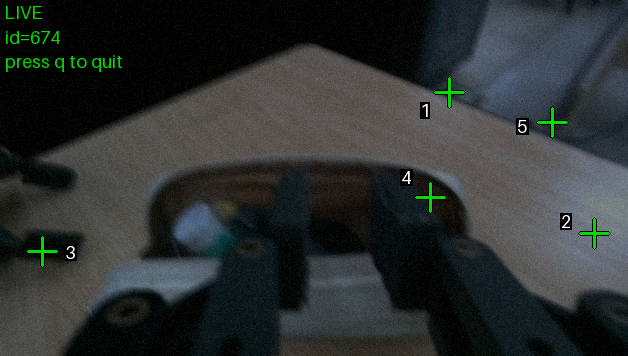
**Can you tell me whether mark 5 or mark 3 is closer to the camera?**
Mark 3

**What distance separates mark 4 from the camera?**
Roughly 19.5cm

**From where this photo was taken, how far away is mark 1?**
Roughly 163.7cm

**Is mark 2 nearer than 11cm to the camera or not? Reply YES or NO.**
NO

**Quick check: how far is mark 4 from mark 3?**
Roughly 28.7cm

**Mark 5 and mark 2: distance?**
Roughly 145.8cm

